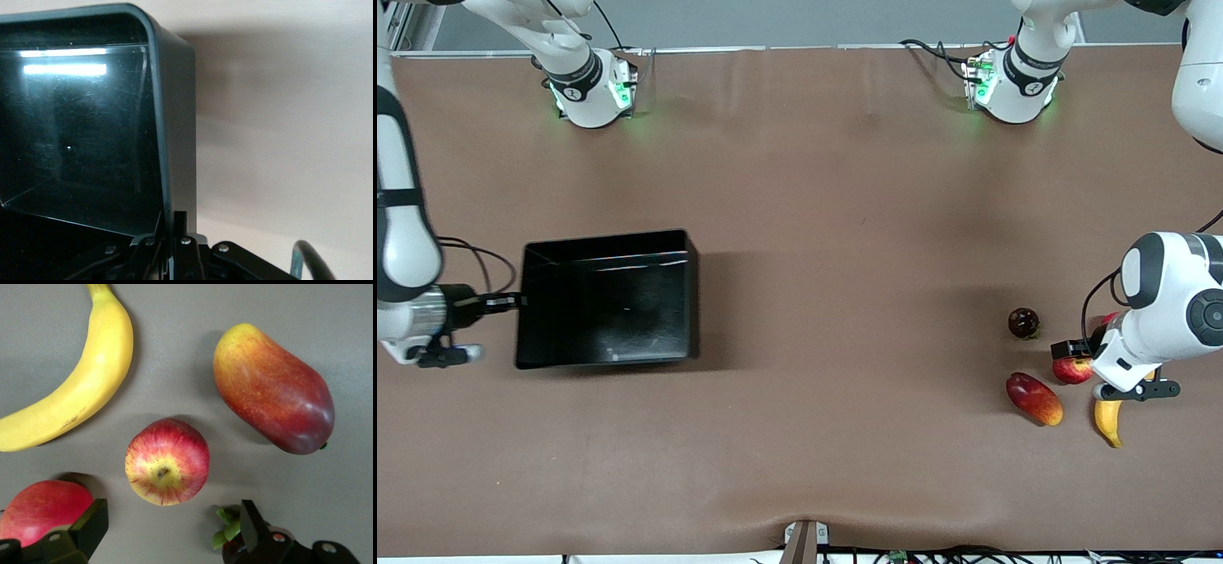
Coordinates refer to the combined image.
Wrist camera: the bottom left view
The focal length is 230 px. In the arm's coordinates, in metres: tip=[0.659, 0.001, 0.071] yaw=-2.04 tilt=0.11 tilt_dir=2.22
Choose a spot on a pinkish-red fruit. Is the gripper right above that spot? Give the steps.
Pinkish-red fruit: pixel (41, 508)
Where the gripper would land: (176, 502)
Gap right in the picture ≈ -0.117 m
Gap up in the picture ≈ -0.011 m
Picture right, in the arm's axes = (cos(yaw), sin(yaw)) = (cos(-2.04), sin(-2.04)) = (-0.452, -0.892)
Picture up, in the arm's axes = (-sin(yaw), cos(yaw)) = (0.892, -0.452)
Move = gap right * picture right + gap up * picture up = -0.117 * (-0.452, -0.892) + (-0.011) * (0.892, -0.452) = (0.043, 0.109) m
New position = tip + move = (0.659, 0.001) + (0.043, 0.109) = (0.702, 0.110) m
Distance to move = sqrt(0.043^2 + 0.109^2) = 0.117 m
Lined up (within 0.02 m)? 0.117 >= 0.02, so no
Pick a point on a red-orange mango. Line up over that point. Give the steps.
Red-orange mango: pixel (273, 389)
Where the gripper would land: (176, 502)
Gap right in the picture ≈ 0.072 m
Gap up in the picture ≈ 0.087 m
Picture right, in the arm's axes = (cos(yaw), sin(yaw)) = (cos(-2.04), sin(-2.04)) = (-0.452, -0.892)
Picture up, in the arm's axes = (-sin(yaw), cos(yaw)) = (0.892, -0.452)
Move = gap right * picture right + gap up * picture up = 0.072 * (-0.452, -0.892) + 0.087 * (0.892, -0.452) = (0.045, -0.104) m
New position = tip + move = (0.659, 0.001) + (0.045, -0.104) = (0.704, -0.103) m
Distance to move = sqrt(0.045^2 + (-0.104)^2) = 0.113 m
Lined up before the move (within 0.02 m)? 0.113 >= 0.02, so no
